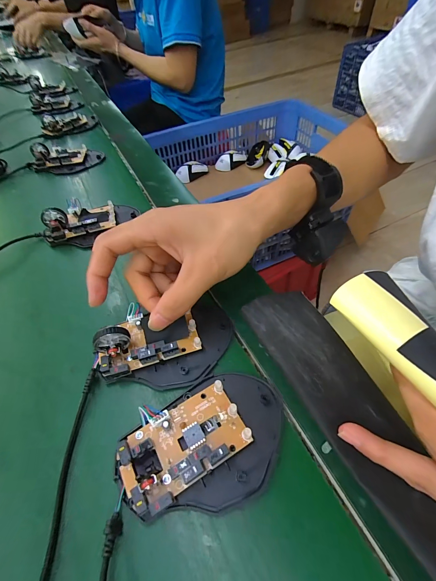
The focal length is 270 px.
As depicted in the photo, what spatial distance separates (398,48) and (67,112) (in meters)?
0.614

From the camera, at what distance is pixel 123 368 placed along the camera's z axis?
0.201 metres

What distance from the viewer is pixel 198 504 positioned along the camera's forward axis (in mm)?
159

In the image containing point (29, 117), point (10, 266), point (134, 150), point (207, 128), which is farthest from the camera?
point (207, 128)

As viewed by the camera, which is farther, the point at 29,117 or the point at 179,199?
the point at 29,117

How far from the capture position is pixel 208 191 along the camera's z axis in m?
0.890

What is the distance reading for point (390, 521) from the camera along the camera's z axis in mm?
147

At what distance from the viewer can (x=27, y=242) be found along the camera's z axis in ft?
1.038

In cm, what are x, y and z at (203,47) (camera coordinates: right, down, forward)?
(-4.2, -69.0, 77.8)

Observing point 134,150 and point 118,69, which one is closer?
point 134,150

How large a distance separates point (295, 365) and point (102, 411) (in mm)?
143

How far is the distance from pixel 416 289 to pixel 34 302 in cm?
45.0

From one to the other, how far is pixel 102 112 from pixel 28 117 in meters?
0.178

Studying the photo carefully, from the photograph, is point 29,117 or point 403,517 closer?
point 403,517

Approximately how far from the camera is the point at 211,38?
81.5 centimetres

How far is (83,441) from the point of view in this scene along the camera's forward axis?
0.185 metres

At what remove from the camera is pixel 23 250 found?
0.311 meters

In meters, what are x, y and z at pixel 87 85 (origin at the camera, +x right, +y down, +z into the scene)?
(-0.350, -0.551, 0.737)

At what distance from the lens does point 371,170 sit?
0.308 m

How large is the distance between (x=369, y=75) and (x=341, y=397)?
30.0 cm

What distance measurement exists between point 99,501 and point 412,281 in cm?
42.1

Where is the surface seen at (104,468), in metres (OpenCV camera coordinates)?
(-0.072, 0.113, 0.173)

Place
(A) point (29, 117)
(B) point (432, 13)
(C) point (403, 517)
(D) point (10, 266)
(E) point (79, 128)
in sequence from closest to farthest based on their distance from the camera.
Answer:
(C) point (403, 517)
(B) point (432, 13)
(D) point (10, 266)
(E) point (79, 128)
(A) point (29, 117)
